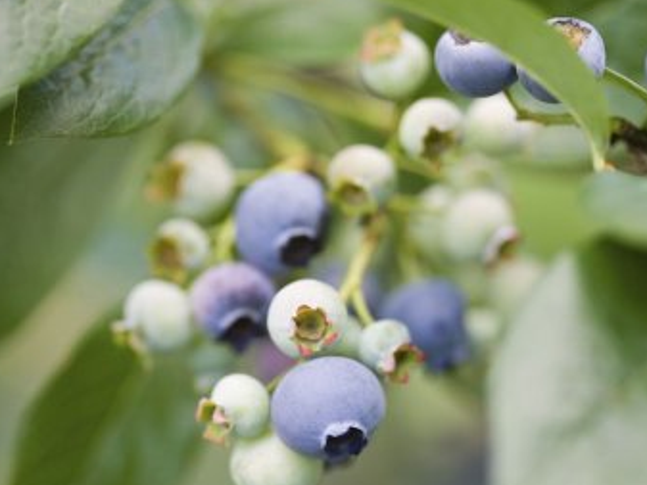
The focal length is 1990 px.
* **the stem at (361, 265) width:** 0.1 in.
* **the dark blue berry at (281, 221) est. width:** 0.6 in.
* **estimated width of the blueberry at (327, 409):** 0.5 in.
